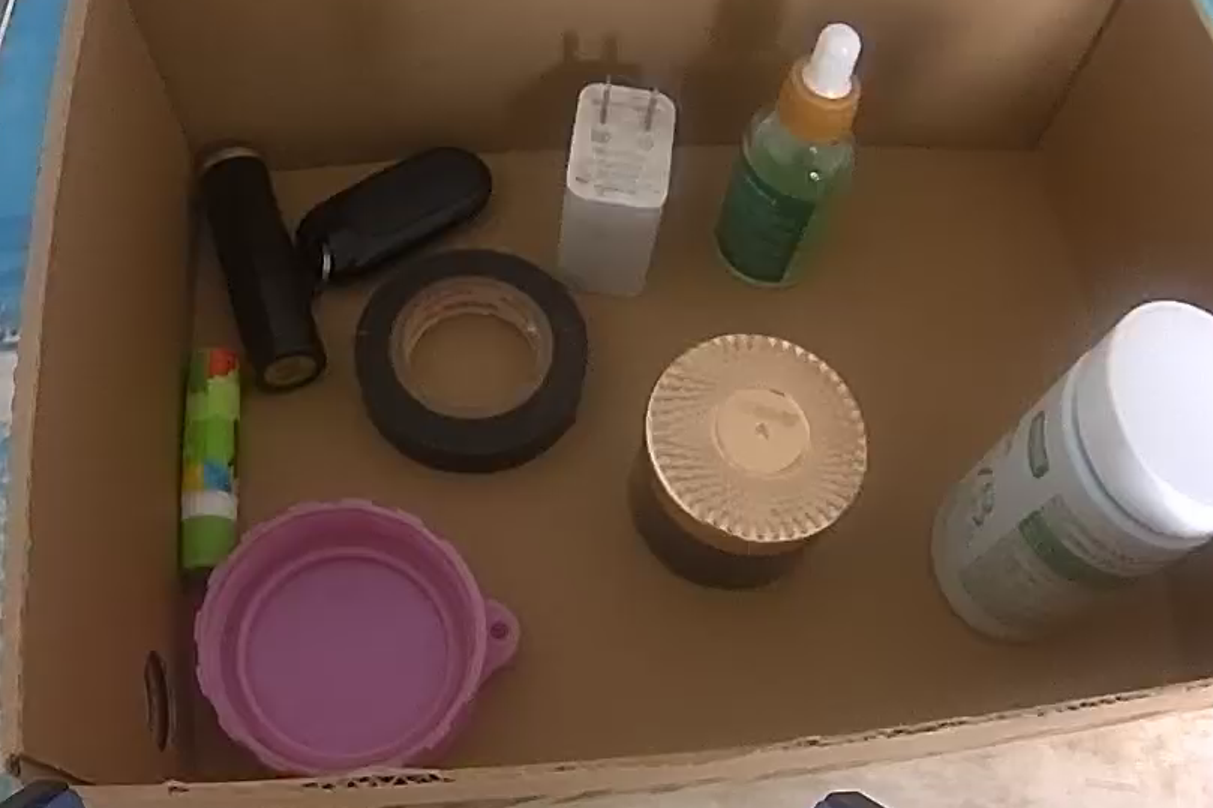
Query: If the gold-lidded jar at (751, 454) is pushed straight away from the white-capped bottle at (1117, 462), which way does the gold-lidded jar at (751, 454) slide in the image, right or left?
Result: left
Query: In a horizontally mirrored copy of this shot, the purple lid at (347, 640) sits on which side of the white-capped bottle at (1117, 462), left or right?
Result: right
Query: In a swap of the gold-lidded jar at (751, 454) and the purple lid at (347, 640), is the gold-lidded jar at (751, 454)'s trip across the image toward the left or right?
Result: left
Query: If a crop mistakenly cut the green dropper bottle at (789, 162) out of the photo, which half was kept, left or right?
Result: left
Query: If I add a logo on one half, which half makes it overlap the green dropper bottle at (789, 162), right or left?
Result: right
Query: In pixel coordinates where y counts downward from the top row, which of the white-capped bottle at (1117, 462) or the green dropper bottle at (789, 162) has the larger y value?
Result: the white-capped bottle
